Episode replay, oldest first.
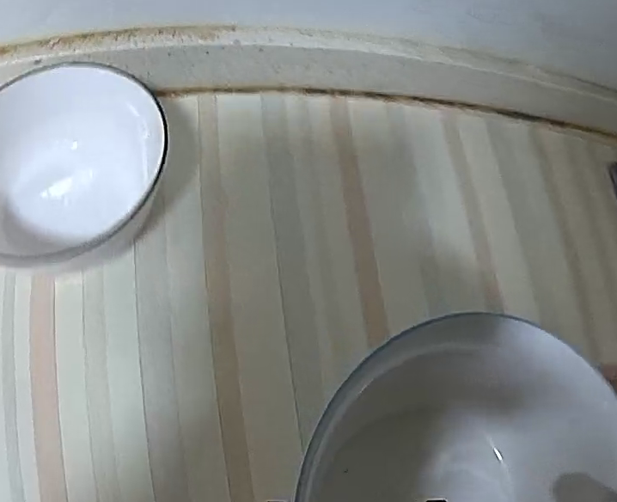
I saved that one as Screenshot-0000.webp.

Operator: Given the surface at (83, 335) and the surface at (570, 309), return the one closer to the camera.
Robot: surface at (83, 335)
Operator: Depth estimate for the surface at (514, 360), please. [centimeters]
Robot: 15.1
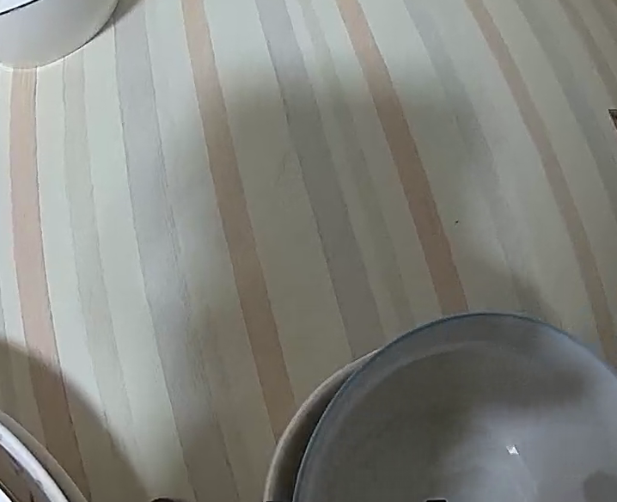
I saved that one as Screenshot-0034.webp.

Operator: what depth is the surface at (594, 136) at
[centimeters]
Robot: 27.0
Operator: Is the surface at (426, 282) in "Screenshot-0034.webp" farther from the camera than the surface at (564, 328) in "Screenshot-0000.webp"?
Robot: No.
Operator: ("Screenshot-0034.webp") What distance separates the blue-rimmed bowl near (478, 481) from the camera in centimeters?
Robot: 14.8
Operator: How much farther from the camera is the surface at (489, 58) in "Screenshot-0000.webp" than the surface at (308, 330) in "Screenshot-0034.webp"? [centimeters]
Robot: 12.7
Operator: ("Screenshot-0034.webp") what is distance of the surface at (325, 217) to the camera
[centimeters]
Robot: 23.1
